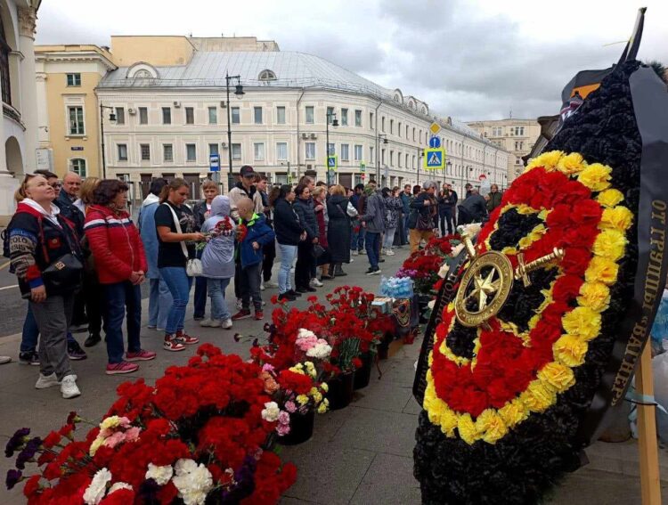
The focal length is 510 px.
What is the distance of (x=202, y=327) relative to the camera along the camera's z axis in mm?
6691

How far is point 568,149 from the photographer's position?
237cm

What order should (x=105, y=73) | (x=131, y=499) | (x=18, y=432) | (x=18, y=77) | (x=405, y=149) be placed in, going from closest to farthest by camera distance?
(x=131, y=499) < (x=18, y=432) < (x=18, y=77) < (x=105, y=73) < (x=405, y=149)

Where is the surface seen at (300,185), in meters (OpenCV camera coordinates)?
(-0.56, -1.11, 8.55)

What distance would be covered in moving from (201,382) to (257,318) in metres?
4.48

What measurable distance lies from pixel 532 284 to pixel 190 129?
5879 cm

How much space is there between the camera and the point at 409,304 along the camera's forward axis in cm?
578

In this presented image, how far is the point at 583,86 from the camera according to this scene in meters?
3.46

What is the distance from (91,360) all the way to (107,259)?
53.5 inches

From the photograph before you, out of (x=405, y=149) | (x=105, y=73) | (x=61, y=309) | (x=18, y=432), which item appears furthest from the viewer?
(x=405, y=149)

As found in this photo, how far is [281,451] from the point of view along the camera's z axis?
3.34m

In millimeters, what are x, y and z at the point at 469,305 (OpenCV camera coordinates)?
(615, 238, 2326)

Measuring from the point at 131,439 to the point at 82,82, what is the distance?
62.5 metres

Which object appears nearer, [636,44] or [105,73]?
[636,44]

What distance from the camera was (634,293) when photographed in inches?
76.9

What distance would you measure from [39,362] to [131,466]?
354cm

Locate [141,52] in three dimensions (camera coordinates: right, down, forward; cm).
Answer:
(-2236, -2324, 5956)

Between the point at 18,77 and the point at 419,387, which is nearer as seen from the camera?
the point at 419,387

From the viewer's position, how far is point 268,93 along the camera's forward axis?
5703 cm

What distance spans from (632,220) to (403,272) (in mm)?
4317

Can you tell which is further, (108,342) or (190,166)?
(190,166)

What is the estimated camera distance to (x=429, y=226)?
40.1 ft

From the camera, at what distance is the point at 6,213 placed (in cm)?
2058
